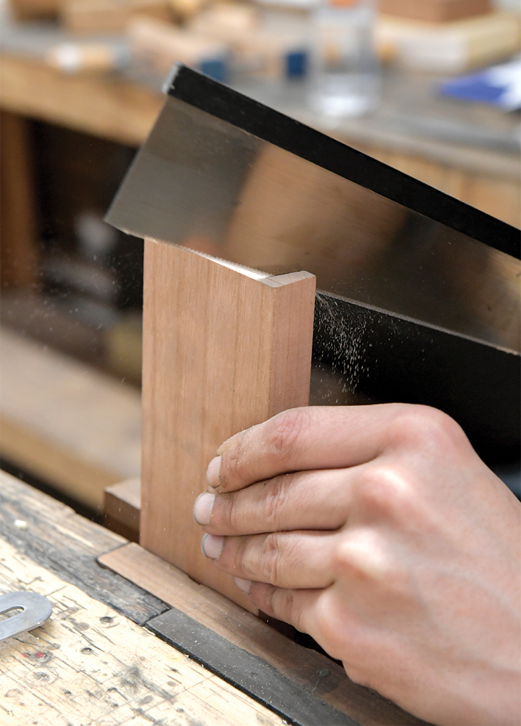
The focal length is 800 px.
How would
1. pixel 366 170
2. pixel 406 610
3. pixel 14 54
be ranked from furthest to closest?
pixel 14 54, pixel 366 170, pixel 406 610

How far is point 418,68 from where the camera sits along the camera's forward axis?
178 centimetres

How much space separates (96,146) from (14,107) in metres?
0.20

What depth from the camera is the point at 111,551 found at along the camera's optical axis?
0.51m

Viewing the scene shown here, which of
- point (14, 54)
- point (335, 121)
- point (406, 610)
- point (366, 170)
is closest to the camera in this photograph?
point (406, 610)

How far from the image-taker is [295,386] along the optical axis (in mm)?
442

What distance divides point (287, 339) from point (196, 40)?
142 centimetres

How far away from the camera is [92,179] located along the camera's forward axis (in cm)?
189

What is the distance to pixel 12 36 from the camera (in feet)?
5.97

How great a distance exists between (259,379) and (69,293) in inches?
37.1

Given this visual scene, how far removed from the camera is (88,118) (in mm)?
1618

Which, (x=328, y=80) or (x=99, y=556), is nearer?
(x=99, y=556)

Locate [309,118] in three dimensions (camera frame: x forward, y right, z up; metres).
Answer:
(1.42, 0.09, 0.44)

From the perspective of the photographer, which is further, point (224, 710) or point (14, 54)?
point (14, 54)

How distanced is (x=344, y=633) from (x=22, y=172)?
1.97 meters

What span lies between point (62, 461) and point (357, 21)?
1007 millimetres

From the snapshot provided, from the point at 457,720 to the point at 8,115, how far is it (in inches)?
78.1

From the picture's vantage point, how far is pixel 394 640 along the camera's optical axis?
14.3 inches

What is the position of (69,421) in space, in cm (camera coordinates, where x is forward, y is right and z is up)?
(129, -31, -10)

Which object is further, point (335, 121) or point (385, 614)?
point (335, 121)

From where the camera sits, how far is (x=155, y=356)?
494 millimetres

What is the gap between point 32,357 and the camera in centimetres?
146

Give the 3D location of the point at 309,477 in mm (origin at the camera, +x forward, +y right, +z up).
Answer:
(399, 25, -57)
